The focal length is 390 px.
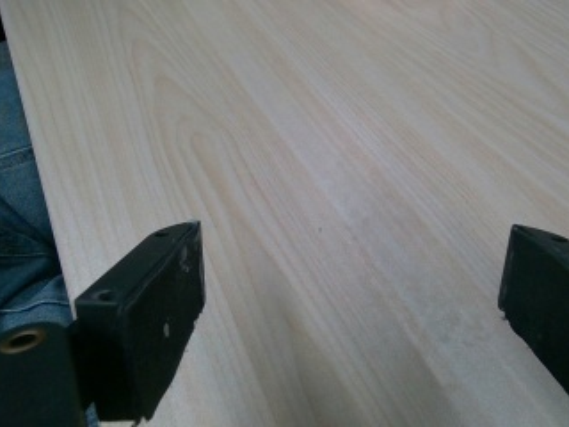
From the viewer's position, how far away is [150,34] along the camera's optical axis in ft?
0.77

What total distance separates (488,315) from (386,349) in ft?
0.12

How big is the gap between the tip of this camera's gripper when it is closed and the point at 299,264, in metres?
0.04

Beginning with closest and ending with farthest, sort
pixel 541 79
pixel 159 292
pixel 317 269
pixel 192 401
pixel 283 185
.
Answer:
pixel 159 292
pixel 192 401
pixel 317 269
pixel 283 185
pixel 541 79

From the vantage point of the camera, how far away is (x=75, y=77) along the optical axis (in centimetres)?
21.6

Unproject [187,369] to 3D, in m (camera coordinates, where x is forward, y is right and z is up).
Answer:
(0.129, -0.031, -0.051)

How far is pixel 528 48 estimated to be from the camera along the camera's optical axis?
0.21 meters

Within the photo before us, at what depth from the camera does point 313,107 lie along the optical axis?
192mm

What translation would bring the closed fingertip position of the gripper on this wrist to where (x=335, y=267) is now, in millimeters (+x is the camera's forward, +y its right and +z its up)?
(33, 2, -14)

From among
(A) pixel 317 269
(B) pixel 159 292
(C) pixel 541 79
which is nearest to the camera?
(B) pixel 159 292

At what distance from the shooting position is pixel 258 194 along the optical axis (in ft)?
0.54

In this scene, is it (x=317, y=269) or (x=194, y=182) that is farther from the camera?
(x=194, y=182)

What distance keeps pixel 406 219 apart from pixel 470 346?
0.172ft

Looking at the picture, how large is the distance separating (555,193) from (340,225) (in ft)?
0.30

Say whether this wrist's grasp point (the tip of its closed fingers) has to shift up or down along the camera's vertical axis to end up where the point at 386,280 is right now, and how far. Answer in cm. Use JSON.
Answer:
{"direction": "down", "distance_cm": 1.8}

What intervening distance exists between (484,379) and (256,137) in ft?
0.44

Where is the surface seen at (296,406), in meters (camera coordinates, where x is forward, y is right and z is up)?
(0.120, 0.004, -0.060)

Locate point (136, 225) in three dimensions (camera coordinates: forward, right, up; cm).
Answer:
(16.1, -6.0, -0.5)

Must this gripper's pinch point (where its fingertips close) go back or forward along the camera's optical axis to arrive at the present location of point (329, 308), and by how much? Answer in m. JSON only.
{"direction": "forward", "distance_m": 0.025}

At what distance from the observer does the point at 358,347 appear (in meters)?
0.13

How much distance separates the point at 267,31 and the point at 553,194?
176 mm

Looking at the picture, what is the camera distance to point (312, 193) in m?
0.16

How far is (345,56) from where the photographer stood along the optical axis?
0.699 feet

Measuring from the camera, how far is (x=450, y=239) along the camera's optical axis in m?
0.15

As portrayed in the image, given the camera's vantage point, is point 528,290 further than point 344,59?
No

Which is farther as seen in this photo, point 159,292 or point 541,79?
point 541,79

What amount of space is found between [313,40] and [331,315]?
16.2cm
